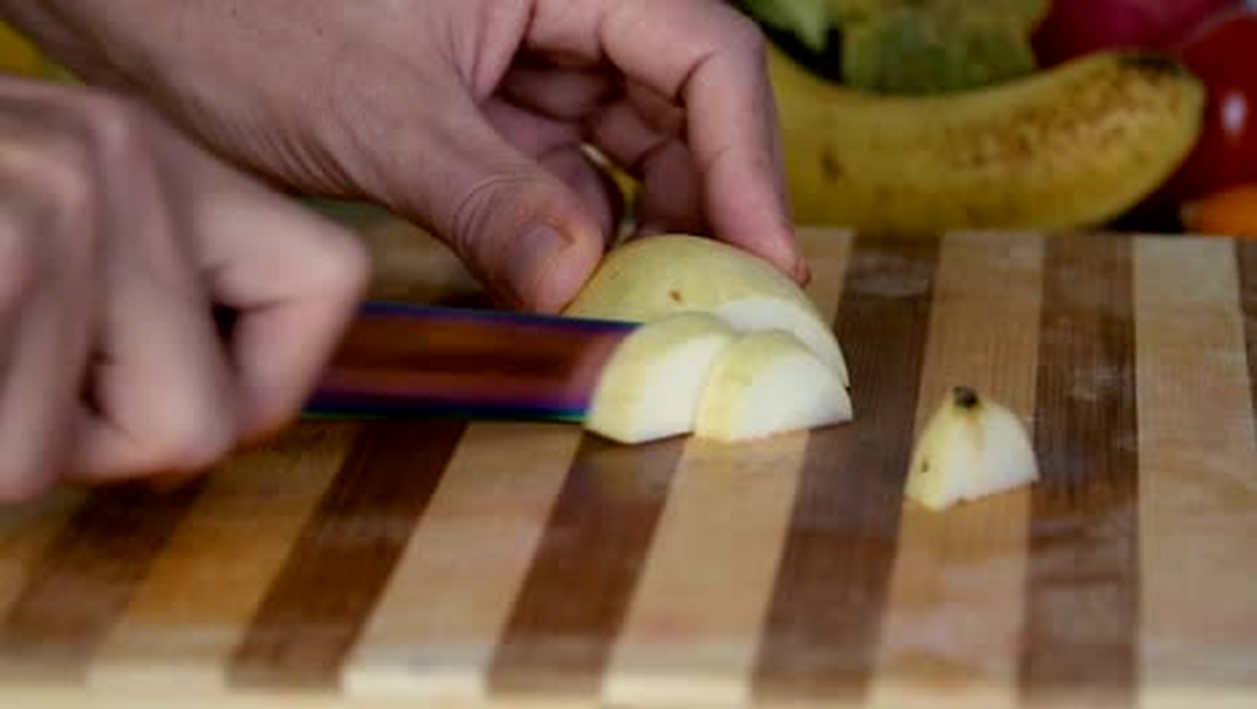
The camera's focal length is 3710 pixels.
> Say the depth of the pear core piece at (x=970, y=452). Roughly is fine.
73 cm
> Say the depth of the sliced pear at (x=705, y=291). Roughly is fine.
78 cm
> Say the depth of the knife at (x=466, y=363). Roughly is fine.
77 cm
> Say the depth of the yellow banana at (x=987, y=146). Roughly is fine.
94 cm
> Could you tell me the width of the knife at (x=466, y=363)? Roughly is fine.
2 cm
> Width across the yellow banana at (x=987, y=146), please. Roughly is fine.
4 cm
